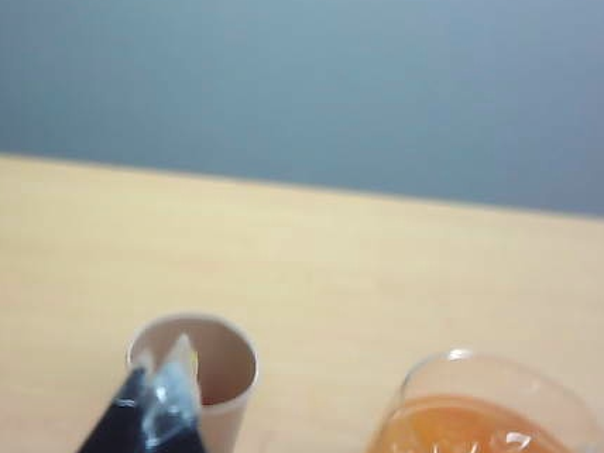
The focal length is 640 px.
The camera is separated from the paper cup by 38.3 cm.
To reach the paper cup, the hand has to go right.
